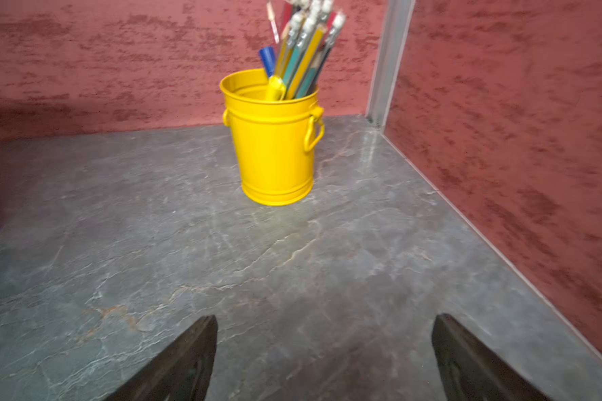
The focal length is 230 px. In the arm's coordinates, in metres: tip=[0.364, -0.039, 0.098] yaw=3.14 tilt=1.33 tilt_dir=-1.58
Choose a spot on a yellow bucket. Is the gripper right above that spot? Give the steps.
Yellow bucket: pixel (275, 148)
Going straight down, the gripper lands at: (316, 388)
Offset right in the image ≈ -0.046 m
Offset up in the image ≈ 0.161 m
Image right, in the arm's axes = (cos(yaw), sin(yaw)) = (cos(3.14), sin(3.14)) = (-1.000, 0.002)
Image up, in the arm's axes = (-sin(yaw), cos(yaw)) = (-0.002, -1.000)
Move = offset right × image right + offset up × image up = -0.046 × (-1.000, 0.002) + 0.161 × (-0.002, -1.000) = (0.046, -0.161) m
Goal = tip + move = (0.364, -0.039) + (0.046, -0.161) = (0.410, -0.200) m
Length of the move = √(0.046² + (-0.161)²) = 0.167 m
Lined up (within 0.02 m)? 0.167 ≥ 0.02, so no
